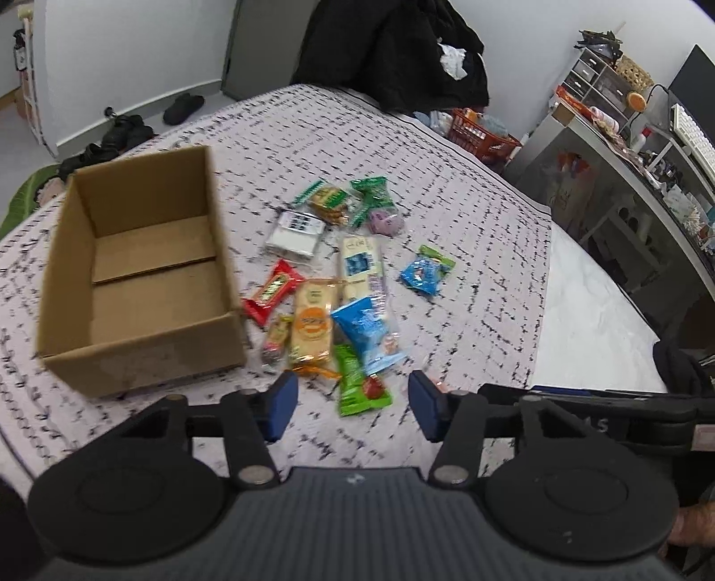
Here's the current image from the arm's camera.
depth from camera for point (265,494)
Report lengths in meters. A rough figure will do.
0.05 m
What's the distance from my viewpoint to point (430,347), in meters? A rough figure will do.
0.33 m
Estimate the camera's range to point (136,239). Report lengths in meters. A rough figure will do.
0.30 m
